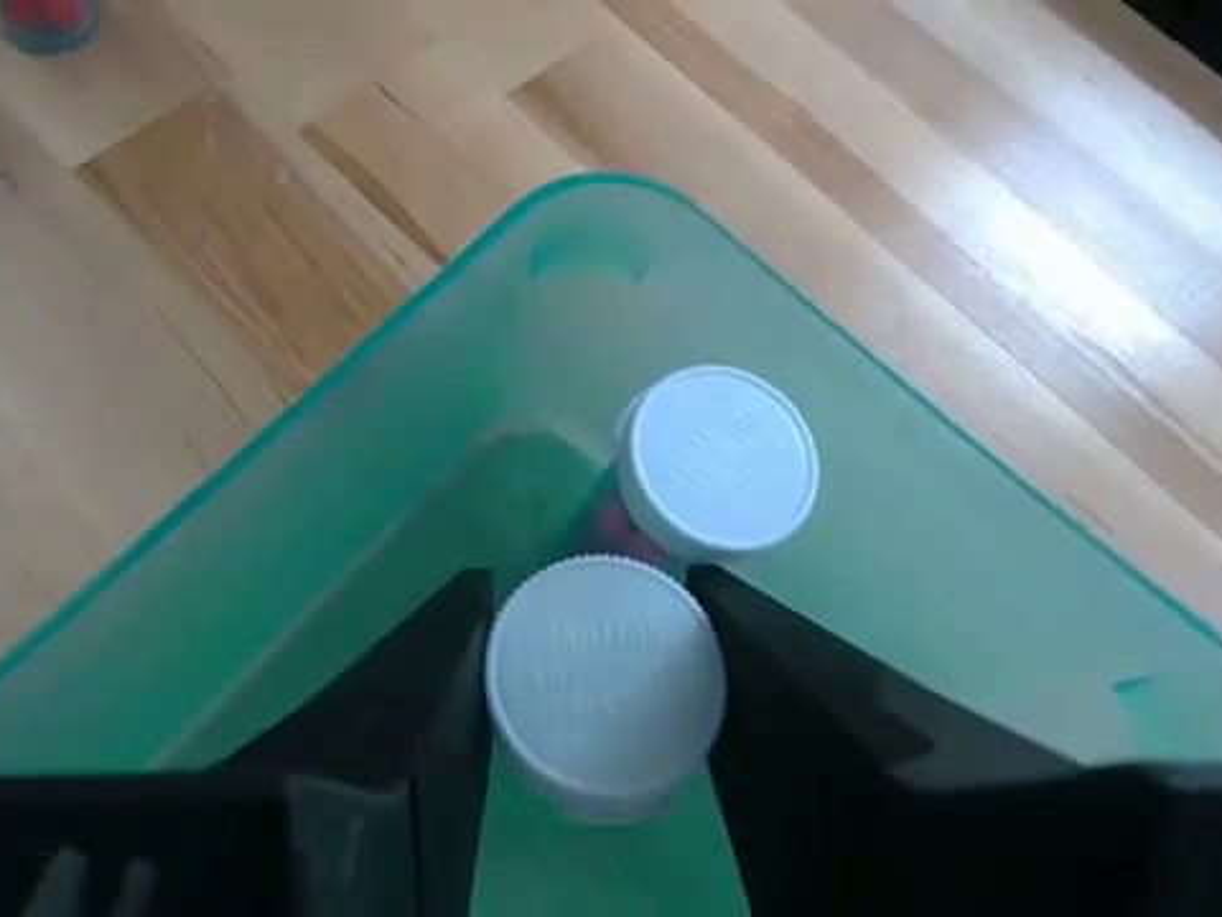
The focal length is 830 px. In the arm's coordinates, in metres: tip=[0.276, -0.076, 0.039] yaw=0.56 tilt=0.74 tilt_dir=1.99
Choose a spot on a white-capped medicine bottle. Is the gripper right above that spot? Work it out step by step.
White-capped medicine bottle: at (604, 683)
Where the gripper would land: (604, 601)
Gap right in the image ~ -0.004 m
Gap up in the image ~ -0.013 m
Image right, in the arm's axes = (cos(yaw), sin(yaw)) = (cos(0.56), sin(0.56)) = (0.847, 0.531)
Image up, in the arm's axes = (-sin(yaw), cos(yaw)) = (-0.531, 0.847)
Move = gap right * image right + gap up * image up = -0.004 * (0.847, 0.531) + (-0.013) * (-0.531, 0.847) = (0.004, -0.013) m
New position = tip + move = (0.276, -0.076) + (0.004, -0.013) = (0.280, -0.089) m
Distance to move = sqrt(0.004**2 + (-0.013)**2) = 0.014 m
Lined up (within 0.02 m)? 0.014 < 0.02, so yes
